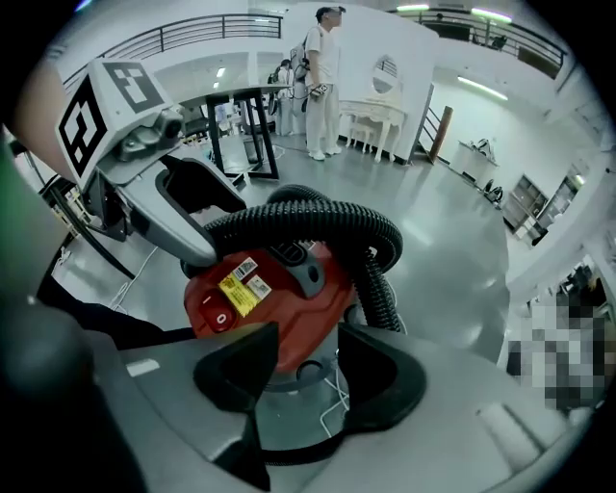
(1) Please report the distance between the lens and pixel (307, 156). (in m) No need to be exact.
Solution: 1.76 metres
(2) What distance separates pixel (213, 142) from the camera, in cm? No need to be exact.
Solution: 79 centimetres
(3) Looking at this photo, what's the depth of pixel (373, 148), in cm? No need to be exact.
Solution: 207 centimetres
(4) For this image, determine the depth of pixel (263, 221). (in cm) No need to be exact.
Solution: 12 centimetres
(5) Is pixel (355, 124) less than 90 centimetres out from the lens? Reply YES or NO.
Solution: NO
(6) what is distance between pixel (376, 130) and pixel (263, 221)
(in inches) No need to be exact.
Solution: 101 inches
